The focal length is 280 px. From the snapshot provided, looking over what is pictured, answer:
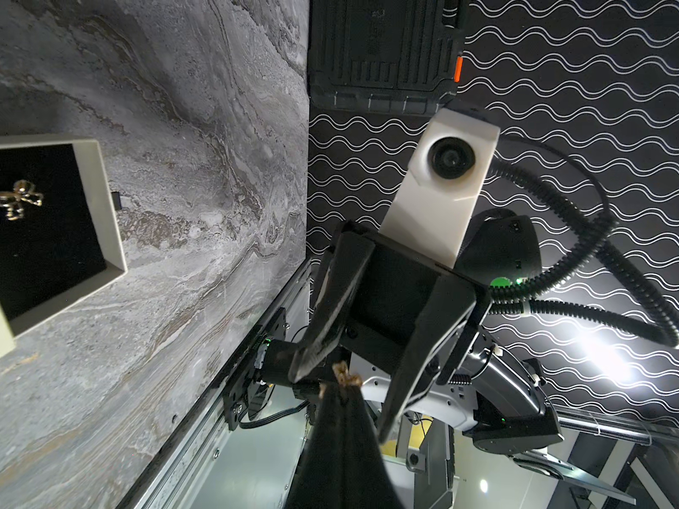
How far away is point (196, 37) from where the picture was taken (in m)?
0.242

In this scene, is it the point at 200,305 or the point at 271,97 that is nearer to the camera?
the point at 200,305

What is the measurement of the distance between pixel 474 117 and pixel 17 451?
0.308 m

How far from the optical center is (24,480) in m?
0.170

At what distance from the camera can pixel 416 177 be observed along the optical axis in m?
0.167

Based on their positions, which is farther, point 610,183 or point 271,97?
point 610,183

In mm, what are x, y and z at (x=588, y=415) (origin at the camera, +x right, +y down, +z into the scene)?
(612, 370, 703)

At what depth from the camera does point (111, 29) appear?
0.173m

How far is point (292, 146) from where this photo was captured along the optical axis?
1.674 ft

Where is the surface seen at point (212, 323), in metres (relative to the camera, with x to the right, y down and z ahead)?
(-0.146, 0.073, 0.337)

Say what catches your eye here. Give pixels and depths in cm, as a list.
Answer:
- drawer (112, 229): 16.4 cm

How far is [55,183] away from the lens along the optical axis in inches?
5.48

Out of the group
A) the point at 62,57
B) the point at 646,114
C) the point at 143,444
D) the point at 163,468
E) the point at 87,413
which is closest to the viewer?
the point at 62,57

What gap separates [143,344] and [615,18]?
803mm

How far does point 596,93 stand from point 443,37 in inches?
11.75

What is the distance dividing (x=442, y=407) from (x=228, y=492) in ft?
1.109

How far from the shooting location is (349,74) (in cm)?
51.7

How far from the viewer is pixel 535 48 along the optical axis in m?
0.495
